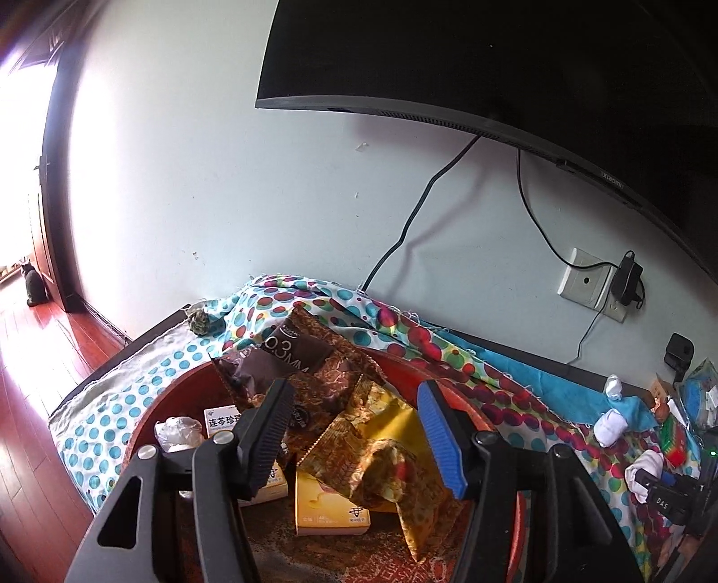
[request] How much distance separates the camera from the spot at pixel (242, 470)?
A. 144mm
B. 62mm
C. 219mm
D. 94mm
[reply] B.
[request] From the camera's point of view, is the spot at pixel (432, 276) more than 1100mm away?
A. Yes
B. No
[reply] B.
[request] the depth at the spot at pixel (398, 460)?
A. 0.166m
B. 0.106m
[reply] A.
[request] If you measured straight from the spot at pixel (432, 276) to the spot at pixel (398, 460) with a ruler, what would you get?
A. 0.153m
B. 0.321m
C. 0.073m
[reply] B.
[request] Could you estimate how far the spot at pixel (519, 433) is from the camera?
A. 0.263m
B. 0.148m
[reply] A.
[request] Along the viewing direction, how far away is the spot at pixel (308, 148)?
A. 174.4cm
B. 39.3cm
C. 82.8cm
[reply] B.
